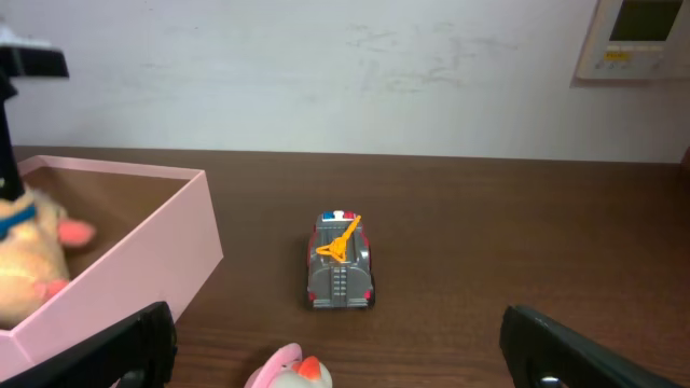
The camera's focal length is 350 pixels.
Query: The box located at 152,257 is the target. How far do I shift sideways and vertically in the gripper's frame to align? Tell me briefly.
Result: You'd move 141 millimeters left and 80 millimeters down.
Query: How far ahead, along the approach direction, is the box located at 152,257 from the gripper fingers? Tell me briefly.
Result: Looks like 142 millimeters.
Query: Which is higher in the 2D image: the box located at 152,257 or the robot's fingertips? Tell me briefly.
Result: In the 2D image, the box located at 152,257 appears higher than the robot's fingertips.
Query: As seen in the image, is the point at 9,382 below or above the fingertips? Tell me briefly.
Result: The point at 9,382 appears below the fingertips in the image.
